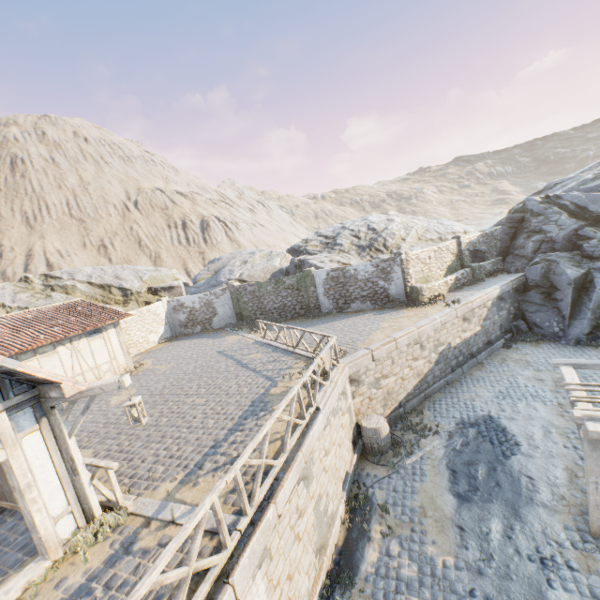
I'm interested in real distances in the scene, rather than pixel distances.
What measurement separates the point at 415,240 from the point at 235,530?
2662 cm

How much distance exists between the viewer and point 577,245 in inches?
675

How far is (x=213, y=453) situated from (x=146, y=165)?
8293 centimetres

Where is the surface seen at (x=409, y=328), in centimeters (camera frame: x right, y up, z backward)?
(489, -128, -1344)

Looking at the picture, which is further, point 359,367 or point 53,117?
point 53,117

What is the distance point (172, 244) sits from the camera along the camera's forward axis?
160ft

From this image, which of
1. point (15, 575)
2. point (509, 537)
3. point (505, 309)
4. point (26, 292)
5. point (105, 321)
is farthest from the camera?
point (26, 292)

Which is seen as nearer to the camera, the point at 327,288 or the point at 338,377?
the point at 338,377

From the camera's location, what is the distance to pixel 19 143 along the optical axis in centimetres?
5891

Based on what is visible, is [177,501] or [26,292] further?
[26,292]

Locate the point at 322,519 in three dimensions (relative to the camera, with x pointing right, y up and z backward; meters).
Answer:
(0.57, -5.68, -7.75)

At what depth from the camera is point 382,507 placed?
8.66 m

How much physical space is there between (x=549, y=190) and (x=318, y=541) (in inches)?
1234

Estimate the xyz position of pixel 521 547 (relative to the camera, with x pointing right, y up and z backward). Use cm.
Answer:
(521, -582, -704)

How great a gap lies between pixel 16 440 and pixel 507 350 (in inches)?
795

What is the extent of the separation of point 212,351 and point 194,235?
37.6 meters

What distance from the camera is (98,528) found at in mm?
5906

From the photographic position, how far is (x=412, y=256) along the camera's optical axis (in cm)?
1831

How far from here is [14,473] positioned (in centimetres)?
514

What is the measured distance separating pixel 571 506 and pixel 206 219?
54.5 metres

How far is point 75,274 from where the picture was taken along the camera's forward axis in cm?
2470

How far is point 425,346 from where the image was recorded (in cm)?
1381

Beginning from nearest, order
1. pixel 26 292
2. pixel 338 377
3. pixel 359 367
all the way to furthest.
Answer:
pixel 338 377, pixel 359 367, pixel 26 292
